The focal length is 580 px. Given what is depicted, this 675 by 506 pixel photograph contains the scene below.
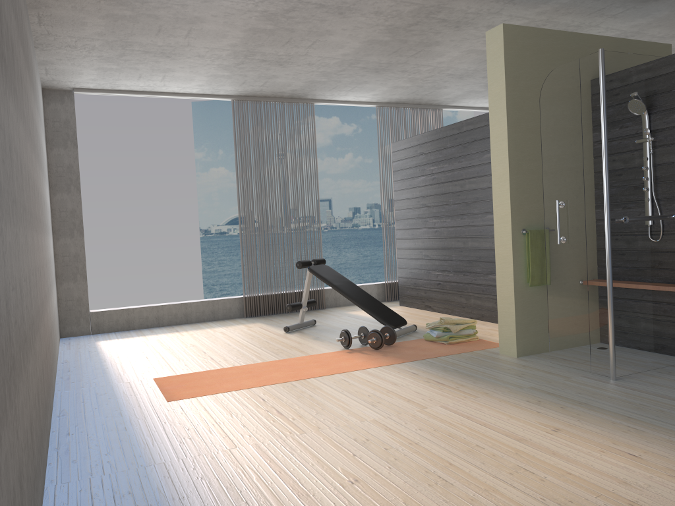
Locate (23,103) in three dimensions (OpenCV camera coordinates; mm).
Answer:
(-1596, -759, 2971)

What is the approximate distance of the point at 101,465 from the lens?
2.74 meters

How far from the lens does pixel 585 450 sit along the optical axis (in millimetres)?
2605

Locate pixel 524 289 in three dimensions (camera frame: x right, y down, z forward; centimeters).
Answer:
(143, 28, 447)

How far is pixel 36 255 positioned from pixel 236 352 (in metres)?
2.36

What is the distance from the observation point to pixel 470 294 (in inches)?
249

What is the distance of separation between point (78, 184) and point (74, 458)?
4464mm

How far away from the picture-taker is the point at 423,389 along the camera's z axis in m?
3.72

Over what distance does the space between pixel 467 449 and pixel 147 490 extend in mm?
1419

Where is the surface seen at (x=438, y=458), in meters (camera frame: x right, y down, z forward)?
(0.45, 0.92, 2.61)

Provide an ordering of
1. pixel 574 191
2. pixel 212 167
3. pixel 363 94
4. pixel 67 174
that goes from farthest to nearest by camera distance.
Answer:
pixel 212 167, pixel 363 94, pixel 67 174, pixel 574 191

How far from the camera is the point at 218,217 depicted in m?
37.8

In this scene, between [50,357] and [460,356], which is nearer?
[50,357]

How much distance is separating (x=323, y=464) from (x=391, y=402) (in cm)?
95

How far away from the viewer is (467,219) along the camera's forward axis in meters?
6.30

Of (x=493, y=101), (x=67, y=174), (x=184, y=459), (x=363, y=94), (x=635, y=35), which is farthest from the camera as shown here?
(x=363, y=94)

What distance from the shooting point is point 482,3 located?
15.1 ft

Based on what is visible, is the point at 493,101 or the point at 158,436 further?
the point at 493,101

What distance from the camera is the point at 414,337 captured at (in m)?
5.50

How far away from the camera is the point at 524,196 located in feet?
14.6

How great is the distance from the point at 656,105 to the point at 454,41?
2235 millimetres

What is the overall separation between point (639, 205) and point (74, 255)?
18.6 ft

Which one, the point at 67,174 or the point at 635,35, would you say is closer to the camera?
the point at 635,35
